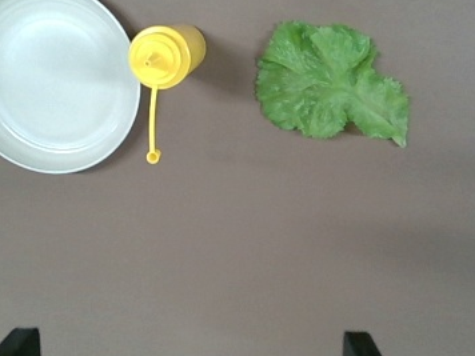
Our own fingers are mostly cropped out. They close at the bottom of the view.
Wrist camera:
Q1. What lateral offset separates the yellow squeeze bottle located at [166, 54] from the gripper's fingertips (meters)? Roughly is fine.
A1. Left 0.03 meters

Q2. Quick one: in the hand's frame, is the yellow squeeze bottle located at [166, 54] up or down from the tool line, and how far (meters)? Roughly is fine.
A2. Up 0.11 meters

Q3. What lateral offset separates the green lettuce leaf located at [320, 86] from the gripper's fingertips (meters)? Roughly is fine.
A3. Right 0.10 meters

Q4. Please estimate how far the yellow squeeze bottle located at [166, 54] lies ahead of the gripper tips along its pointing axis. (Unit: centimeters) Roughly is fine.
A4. 23 centimeters

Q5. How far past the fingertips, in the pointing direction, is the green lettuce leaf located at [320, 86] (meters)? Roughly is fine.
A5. 0.36 meters

